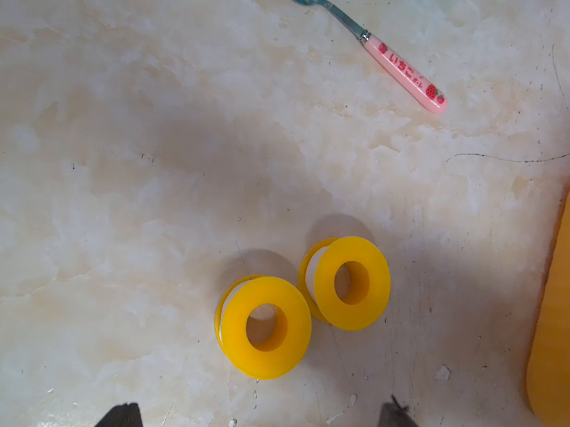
> To grasp the yellow spool at (266, 359), what opening width is needed? Roughly is fine.
6 cm
> How far away from the viewer does the yellow spool at (266, 359) sit? Roughly is fine.
21 cm
